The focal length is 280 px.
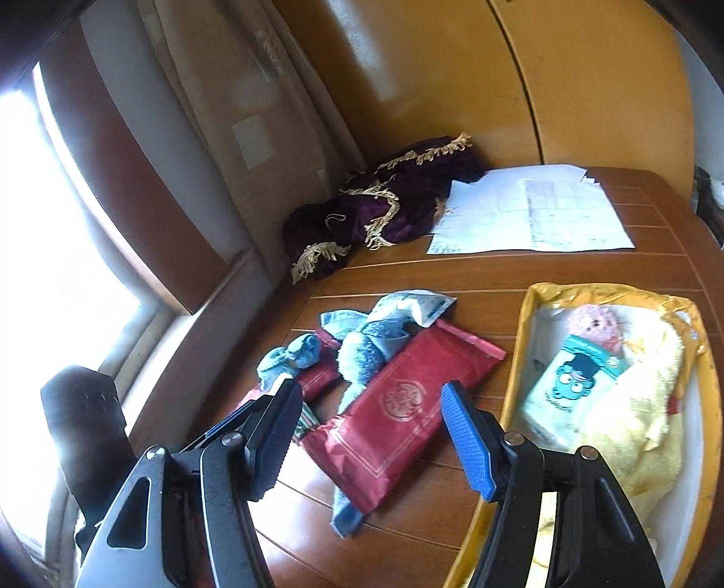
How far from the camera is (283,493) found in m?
0.220

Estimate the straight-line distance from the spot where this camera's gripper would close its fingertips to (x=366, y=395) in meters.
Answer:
0.108

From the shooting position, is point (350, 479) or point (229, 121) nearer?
point (350, 479)

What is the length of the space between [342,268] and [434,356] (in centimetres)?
26.0

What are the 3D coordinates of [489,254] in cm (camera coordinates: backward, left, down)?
(-32.9, -15.5, -7.2)

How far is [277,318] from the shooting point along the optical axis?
1.426 ft

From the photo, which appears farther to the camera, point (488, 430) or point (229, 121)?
point (229, 121)

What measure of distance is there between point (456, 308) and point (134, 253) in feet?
1.446

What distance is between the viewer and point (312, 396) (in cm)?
28.1

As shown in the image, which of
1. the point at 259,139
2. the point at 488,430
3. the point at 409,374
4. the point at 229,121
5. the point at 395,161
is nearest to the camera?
the point at 488,430

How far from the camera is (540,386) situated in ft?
0.518

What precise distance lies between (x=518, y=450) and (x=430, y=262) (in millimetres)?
324

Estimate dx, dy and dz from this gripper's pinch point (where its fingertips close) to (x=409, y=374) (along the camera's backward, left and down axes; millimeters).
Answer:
(-106, -34, 18)

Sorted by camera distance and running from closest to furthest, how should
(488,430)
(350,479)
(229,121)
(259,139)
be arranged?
(488,430)
(350,479)
(229,121)
(259,139)

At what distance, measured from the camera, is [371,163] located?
599 mm

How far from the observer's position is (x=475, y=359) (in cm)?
22.5

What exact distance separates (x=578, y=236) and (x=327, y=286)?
0.377 m

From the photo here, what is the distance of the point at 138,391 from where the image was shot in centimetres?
30.2

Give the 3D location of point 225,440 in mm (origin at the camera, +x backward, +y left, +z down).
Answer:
(-70, 44, 39)

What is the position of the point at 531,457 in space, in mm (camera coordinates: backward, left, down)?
(-62, -47, 42)

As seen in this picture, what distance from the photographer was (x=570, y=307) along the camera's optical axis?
19.7 centimetres

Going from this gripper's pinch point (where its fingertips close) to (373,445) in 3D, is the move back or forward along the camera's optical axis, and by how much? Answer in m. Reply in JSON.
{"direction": "forward", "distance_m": 0.071}

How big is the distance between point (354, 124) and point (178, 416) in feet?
2.198

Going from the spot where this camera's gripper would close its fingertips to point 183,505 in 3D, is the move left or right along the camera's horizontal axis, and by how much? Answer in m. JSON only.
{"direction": "left", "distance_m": 0.056}

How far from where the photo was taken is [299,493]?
21.6cm

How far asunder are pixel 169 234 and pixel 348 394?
13.70 inches
